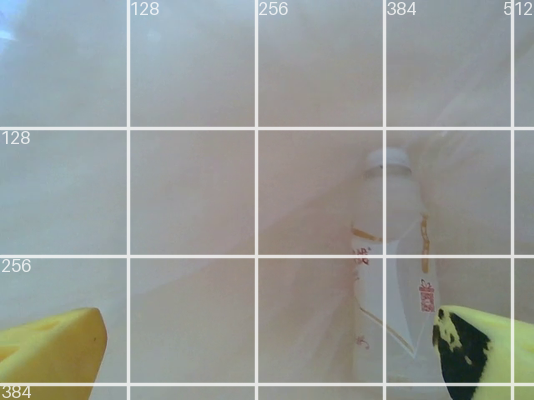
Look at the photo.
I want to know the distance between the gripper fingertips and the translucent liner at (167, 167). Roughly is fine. Roughly 37 cm.
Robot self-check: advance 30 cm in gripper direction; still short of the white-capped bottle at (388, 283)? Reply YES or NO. NO.
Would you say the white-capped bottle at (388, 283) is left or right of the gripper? Right.
